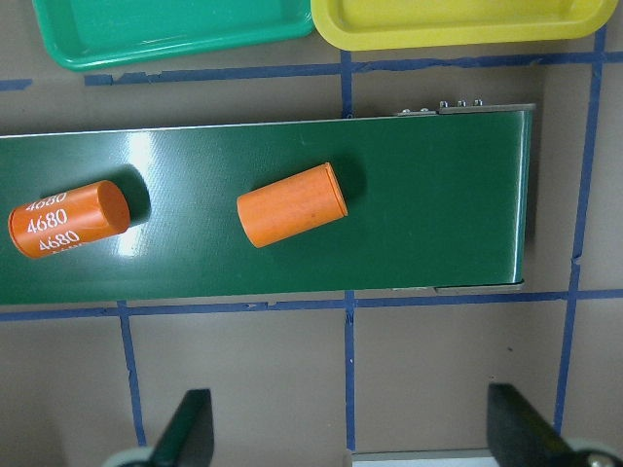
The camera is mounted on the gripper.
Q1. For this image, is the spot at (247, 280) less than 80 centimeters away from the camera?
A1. Yes

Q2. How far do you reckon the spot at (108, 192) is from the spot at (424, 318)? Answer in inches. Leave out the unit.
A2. 13.4

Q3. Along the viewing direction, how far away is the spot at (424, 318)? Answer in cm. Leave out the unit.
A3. 49.4

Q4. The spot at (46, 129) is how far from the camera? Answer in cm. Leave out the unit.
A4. 44.5

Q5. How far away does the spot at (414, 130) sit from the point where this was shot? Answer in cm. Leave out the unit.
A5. 37.4

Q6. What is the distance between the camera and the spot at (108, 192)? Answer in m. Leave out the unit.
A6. 0.377

